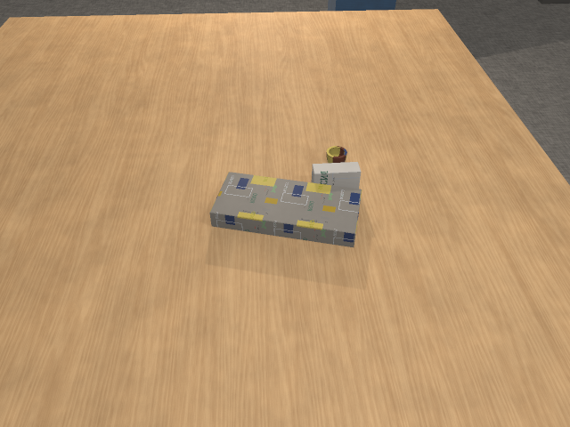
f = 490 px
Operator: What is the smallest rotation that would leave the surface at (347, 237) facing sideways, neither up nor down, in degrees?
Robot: approximately 0°
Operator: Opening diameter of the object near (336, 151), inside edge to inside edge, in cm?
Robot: approximately 2.6 centimeters
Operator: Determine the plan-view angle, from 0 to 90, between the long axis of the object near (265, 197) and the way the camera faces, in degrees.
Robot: approximately 79°
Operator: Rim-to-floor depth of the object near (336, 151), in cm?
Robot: approximately 1.3 centimeters
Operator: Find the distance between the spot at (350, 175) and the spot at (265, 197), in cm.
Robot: approximately 13.5 centimeters
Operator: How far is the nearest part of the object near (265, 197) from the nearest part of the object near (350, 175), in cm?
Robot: approximately 0.6 centimeters
